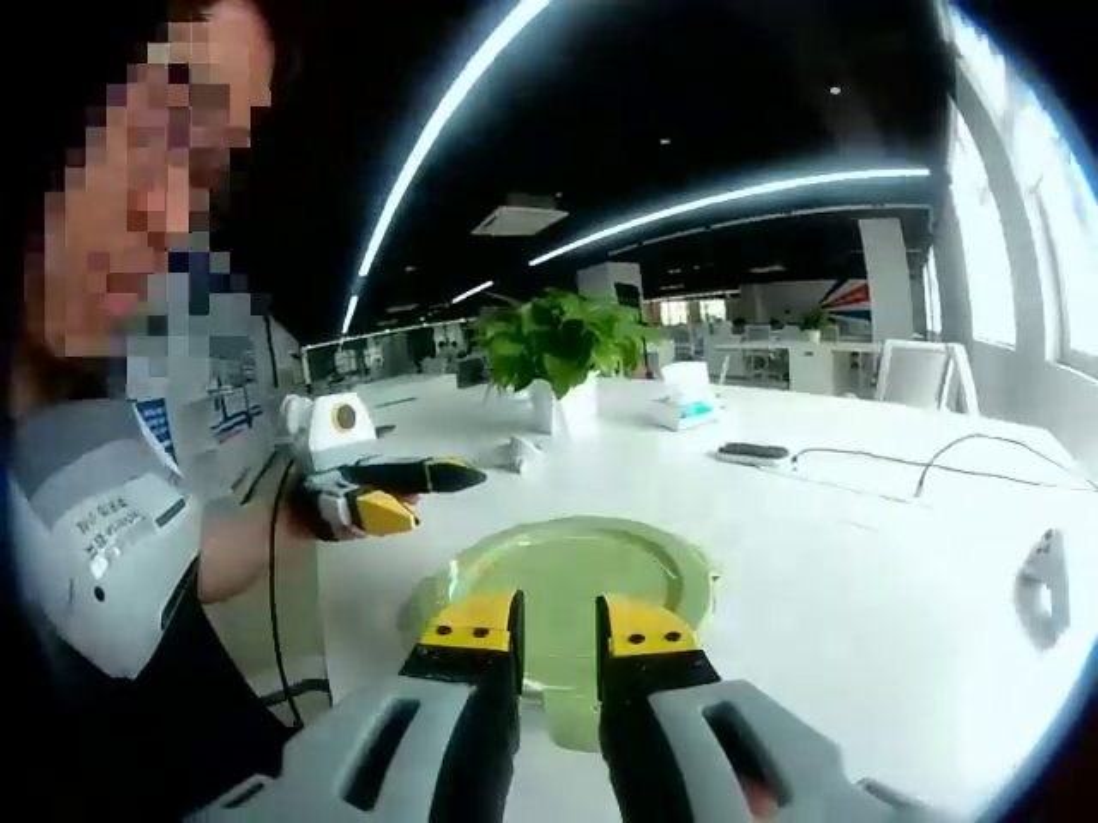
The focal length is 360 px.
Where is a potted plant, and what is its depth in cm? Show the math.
Pixel: (549, 345)
Edges: (517, 391), (612, 300)
Apparent size = sqrt((612 - 517)**2 + (391 - 300)**2) = 132 px
Real size ~ 26.6 cm
Distance = focal length * real size / apparent size = 360 * 26.6 / 132 = 72.5 cm
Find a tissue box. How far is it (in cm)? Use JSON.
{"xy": [687, 405], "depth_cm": 70.8}
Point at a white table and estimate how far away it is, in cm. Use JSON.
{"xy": [860, 566], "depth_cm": 23.4}
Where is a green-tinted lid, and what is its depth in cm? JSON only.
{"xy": [575, 575], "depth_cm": 21.7}
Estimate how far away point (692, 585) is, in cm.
18.3
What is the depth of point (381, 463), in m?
0.300
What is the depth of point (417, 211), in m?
3.096
